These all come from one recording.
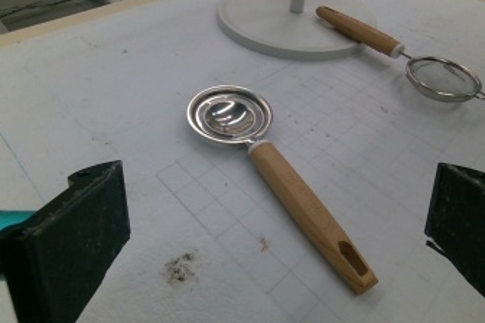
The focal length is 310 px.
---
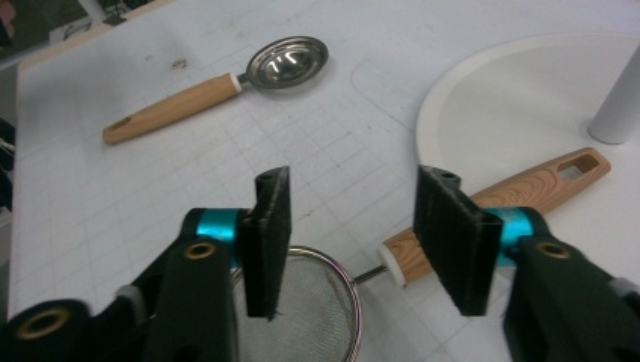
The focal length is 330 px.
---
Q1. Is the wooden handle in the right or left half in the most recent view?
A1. Left.

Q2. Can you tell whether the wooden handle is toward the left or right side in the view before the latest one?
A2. Right.

